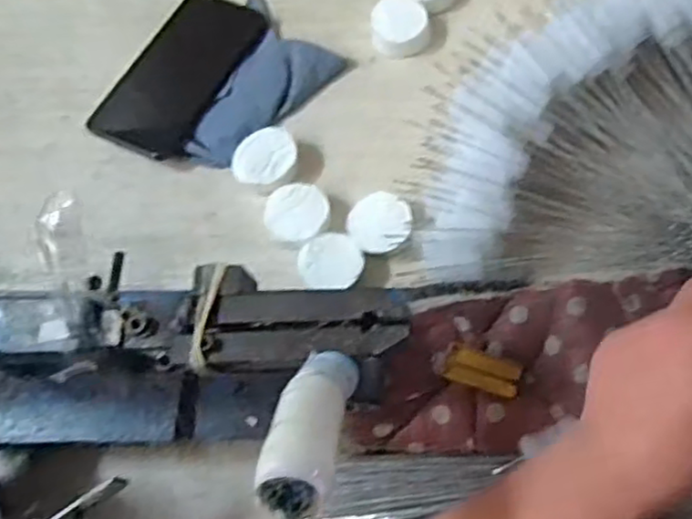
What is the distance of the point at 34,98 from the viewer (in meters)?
0.603

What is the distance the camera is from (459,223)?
460 mm

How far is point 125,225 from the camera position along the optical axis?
21.97 inches

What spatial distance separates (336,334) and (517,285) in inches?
6.69

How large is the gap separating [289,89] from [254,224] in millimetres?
116

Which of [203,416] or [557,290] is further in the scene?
[203,416]

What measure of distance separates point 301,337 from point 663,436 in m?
0.179

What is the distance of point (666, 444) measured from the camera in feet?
0.860

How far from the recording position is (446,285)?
1.491ft

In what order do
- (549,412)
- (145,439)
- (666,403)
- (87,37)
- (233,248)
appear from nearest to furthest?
1. (666,403)
2. (549,412)
3. (145,439)
4. (233,248)
5. (87,37)

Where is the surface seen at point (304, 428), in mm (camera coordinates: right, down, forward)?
(-13, 60, 246)

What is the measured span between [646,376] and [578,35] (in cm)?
27.8

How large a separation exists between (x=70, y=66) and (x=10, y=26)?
0.060m

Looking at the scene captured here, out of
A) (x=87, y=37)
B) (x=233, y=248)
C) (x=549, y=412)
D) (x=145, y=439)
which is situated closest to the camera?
(x=549, y=412)

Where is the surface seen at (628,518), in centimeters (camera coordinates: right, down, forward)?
(11.7, 10.7, 25.8)

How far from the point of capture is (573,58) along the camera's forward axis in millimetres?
450

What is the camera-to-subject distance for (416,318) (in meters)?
0.434

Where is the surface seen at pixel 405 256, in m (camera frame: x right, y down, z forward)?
(0.049, -0.002, 0.516)

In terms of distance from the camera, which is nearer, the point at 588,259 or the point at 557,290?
the point at 557,290

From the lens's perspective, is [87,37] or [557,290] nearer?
[557,290]

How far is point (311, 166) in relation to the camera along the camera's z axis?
1.791 ft

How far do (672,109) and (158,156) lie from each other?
0.407m

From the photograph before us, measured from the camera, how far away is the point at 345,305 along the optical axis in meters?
0.344
